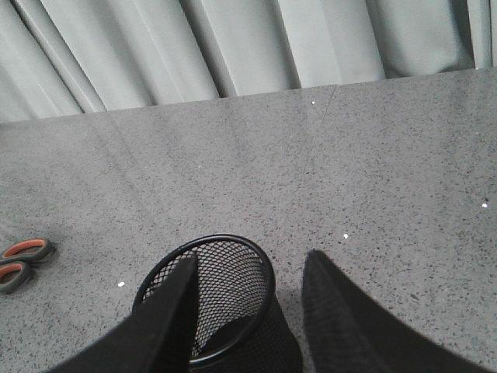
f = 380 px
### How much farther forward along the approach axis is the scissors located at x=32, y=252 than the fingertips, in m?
0.313m

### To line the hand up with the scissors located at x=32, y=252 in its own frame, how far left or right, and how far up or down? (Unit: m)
0.264m to the left, 0.178m down

